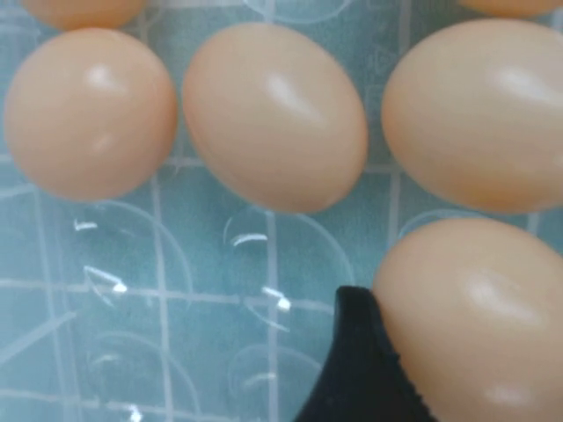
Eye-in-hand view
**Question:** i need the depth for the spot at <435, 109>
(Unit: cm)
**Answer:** 12.3 centimetres

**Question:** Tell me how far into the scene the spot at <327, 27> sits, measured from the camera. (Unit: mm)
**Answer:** 161 millimetres

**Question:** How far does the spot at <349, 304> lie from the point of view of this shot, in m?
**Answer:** 0.106 metres

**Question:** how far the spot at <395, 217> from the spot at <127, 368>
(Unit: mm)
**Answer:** 123 millimetres

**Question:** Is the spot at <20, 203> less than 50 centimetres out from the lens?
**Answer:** Yes

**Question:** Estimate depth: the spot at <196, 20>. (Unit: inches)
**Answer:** 6.7 inches

